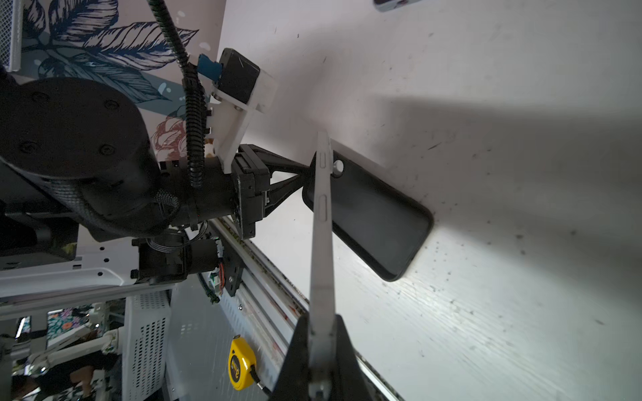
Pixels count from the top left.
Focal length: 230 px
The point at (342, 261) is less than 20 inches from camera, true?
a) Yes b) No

a

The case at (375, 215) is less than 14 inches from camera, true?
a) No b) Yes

b

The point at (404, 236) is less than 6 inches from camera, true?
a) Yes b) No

b

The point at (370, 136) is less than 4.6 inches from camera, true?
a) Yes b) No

b

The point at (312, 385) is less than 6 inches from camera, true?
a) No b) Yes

b

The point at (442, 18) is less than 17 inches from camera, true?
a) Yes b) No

a

